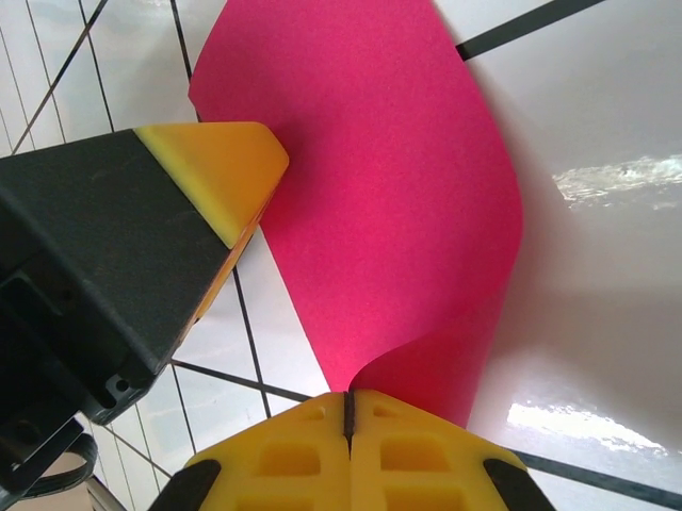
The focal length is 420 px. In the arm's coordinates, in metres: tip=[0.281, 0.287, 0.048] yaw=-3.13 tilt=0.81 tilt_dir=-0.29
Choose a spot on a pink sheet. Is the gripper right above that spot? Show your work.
Pink sheet: at (391, 223)
Spot straight below the gripper: (439, 359)
Gap right in the picture ≈ -0.014 m
Gap up in the picture ≈ 0.037 m
Picture right, in the arm's axes = (cos(yaw), sin(yaw)) = (cos(-3.13), sin(-3.13)) = (-1.000, -0.012)
Picture up, in the arm's axes = (-sin(yaw), cos(yaw)) = (0.012, -1.000)
Move = gap right · picture right + gap up · picture up = -0.014 · (-1.000, -0.012) + 0.037 · (0.012, -1.000) = (0.014, -0.037) m
Target = tip + move = (0.281, 0.287) + (0.014, -0.037) = (0.295, 0.250) m
Distance to move = √(0.014² + (-0.037)²) = 0.040 m
Lined up (within 0.02 m)? 0.040 ≥ 0.02, so no
